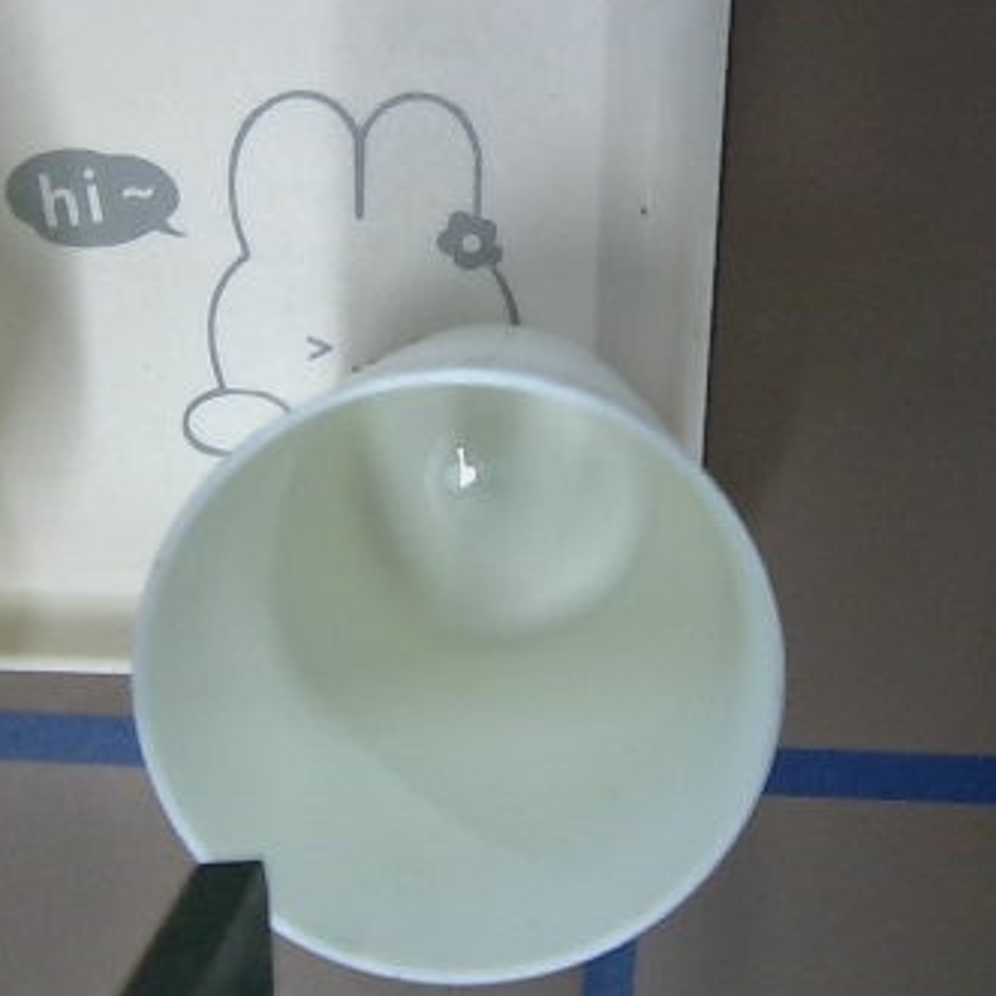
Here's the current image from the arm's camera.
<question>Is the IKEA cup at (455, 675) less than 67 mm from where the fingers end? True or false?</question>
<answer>false</answer>
